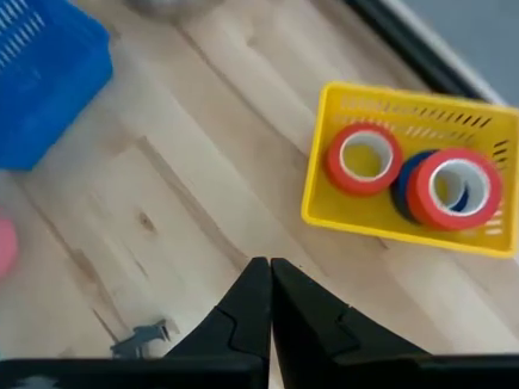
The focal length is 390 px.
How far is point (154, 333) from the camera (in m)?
0.321
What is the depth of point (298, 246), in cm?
33.9
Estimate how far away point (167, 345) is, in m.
0.330
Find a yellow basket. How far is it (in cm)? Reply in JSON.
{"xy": [431, 121], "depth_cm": 31.8}
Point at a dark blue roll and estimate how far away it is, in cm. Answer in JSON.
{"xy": [400, 184], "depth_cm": 31.1}
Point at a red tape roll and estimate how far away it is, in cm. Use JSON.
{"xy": [368, 135], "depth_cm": 30.3}
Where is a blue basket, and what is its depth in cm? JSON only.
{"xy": [18, 70], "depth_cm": 38.2}
